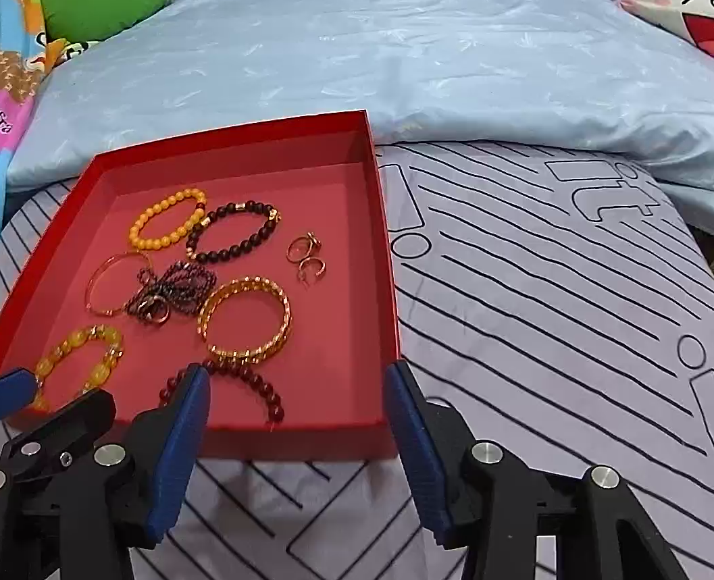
The scene depth at the striped grey bedsheet near (528, 330) is 223 mm.
The straight-line distance between the striped grey bedsheet near (528, 330) and the spot at pixel (631, 444) is 90 mm.
Seen from the camera, of the spot at pixel (67, 138) and the spot at pixel (631, 444) the further one is the spot at pixel (67, 138).
From where the picture was taken, the spot at pixel (329, 176) is about 321 mm away.
From the viewpoint of this photo, the spot at pixel (245, 516) is 170 mm away.
